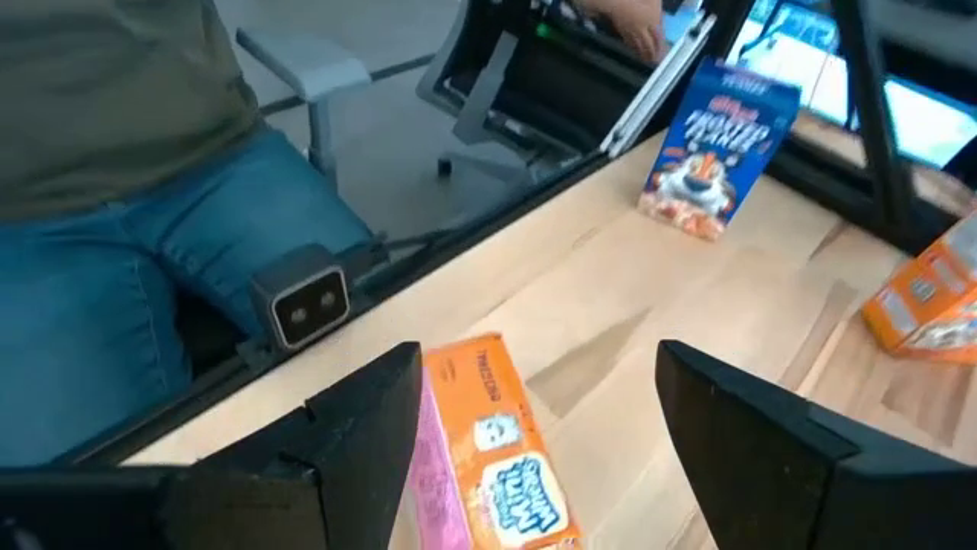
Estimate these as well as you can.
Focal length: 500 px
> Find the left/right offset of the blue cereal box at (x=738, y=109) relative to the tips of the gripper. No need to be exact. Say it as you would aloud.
one hundred fifty-five millimetres to the right
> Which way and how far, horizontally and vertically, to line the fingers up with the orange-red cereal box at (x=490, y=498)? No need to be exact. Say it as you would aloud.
twelve millimetres to the left, fifty millimetres down
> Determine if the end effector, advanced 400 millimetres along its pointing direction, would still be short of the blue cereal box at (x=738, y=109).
no
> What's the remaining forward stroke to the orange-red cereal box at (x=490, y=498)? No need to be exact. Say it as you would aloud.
nine millimetres
